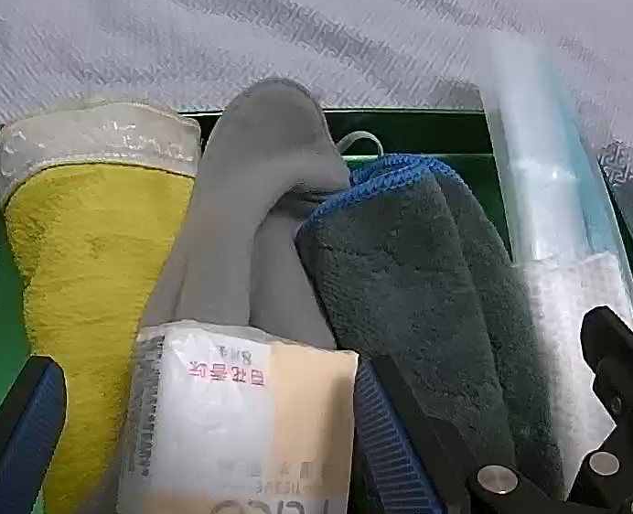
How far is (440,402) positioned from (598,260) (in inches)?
4.41

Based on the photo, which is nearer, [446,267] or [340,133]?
[446,267]

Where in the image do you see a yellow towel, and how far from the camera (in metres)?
(91,266), 0.167 metres

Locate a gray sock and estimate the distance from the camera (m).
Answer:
[247, 193], 0.187 m

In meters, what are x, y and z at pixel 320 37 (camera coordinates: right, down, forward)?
(0.006, -0.125, 0.307)

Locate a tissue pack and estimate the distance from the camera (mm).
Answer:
[238,476], 115 mm

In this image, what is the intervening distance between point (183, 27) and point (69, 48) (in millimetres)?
65

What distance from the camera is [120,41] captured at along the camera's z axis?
0.275 m

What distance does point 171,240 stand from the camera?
179 mm

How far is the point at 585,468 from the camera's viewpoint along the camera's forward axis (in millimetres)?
95

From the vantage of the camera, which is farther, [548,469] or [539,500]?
[548,469]

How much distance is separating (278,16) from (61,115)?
6.69 inches

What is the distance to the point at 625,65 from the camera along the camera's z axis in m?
0.389

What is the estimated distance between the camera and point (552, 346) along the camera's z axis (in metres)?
0.203

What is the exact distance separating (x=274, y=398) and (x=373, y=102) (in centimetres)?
20.4

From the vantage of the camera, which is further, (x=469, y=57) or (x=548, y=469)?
(x=469, y=57)

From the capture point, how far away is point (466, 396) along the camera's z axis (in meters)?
0.160

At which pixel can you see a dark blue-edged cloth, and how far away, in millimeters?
(412, 275), 174 millimeters

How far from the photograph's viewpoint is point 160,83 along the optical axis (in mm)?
265

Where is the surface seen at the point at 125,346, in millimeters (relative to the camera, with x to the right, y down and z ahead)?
(-56, 27, 160)

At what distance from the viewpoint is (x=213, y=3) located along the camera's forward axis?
0.305 m
